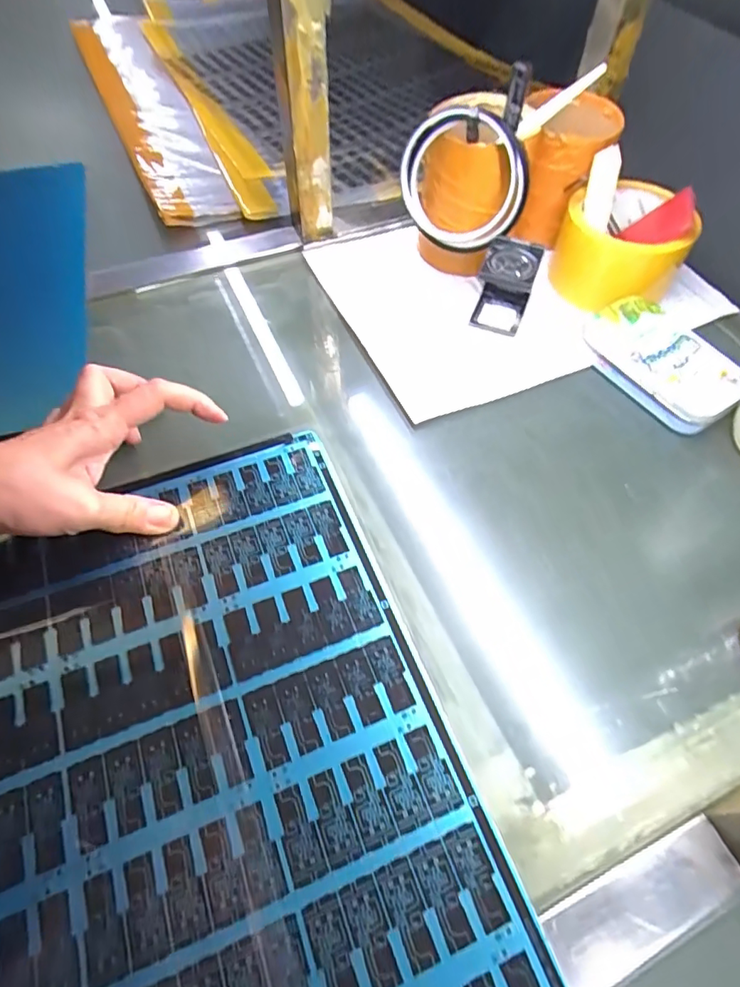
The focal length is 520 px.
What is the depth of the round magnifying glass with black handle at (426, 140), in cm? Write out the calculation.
Endpoints: (525, 62), (438, 247)
Actual size ~ 14.2 cm
Apparent size = sqrt((525 - 438)**2 + (247 - 62)**2) = 204 px
Depth = focal length * actual size / apparent size = 520 * 14.2 / 204 = 36.2 cm
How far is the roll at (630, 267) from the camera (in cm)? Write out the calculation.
Endpoints: (556, 238), (698, 238)
Actual size ~ 11.1 cm
Apparent size = 698 - 556 = 142 px
Depth = focal length * actual size / apparent size = 520 * 11.1 / 142 = 40.6 cm
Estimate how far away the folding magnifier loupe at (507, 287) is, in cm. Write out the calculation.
Endpoints: (517, 242), (489, 331)
Actual size ~ 7.0 cm
Apparent size = sqrt((517 - 489)**2 + (331 - 242)**2) = 93 px
Depth = focal length * actual size / apparent size = 520 * 7.0 / 93 = 39.1 cm
